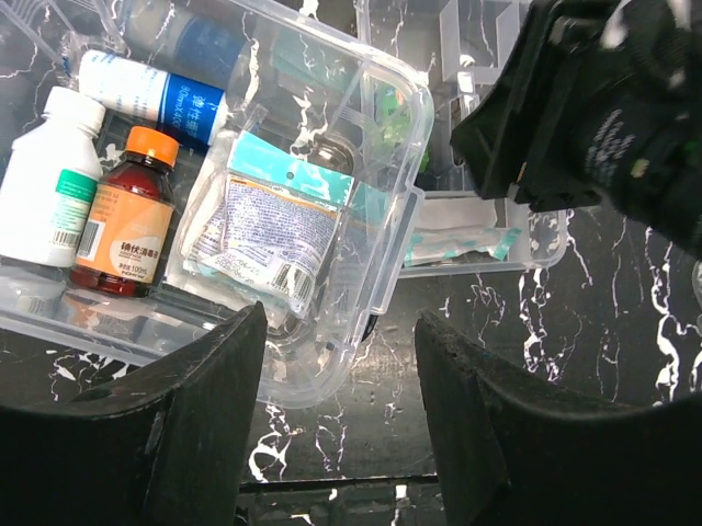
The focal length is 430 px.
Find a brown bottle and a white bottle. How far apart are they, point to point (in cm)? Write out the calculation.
Brown bottle: at (126, 214), depth ≈ 24.2 cm
White bottle: at (49, 181), depth ≈ 23.2 cm
Offset across the image ≈ 4.1 cm
Depth offset = 24.2 - 23.2 = 1.0 cm
Distance = √(offset across the image² + depth offset²) = √(4.1² + 1.0²) = 4.2 cm
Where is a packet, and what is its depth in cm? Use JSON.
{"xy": [274, 236], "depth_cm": 25.7}
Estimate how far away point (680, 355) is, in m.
0.38
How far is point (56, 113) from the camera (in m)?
0.24
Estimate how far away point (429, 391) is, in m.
0.12
